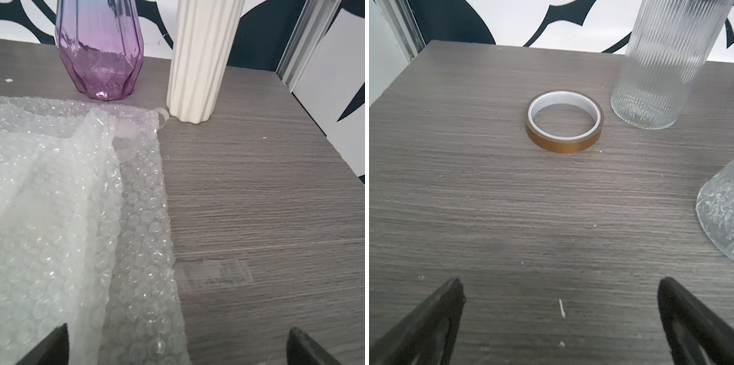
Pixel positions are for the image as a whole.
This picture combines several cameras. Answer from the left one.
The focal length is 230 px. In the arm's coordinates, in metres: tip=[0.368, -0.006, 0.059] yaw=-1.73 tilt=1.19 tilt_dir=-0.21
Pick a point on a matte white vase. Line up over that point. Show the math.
Matte white vase: at (199, 59)
Where the gripper would land: (173, 359)
Offset right in the image ≈ 0.012 m
Offset up in the image ≈ 0.222 m
Image right, in the arm's axes = (cos(yaw), sin(yaw)) = (cos(-1.73), sin(-1.73)) = (-0.159, -0.987)
Image up, in the arm's axes = (-sin(yaw), cos(yaw)) = (0.987, -0.159)
Move = offset right × image right + offset up × image up = 0.012 × (-0.159, -0.987) + 0.222 × (0.987, -0.159) = (0.217, -0.047) m
Goal = tip + move = (0.368, -0.006) + (0.217, -0.047) = (0.585, -0.053) m
Length of the move = √(0.217² + (-0.047)²) = 0.222 m
Already lined up (within 0.02 m)? 0.222 ≥ 0.02, so no
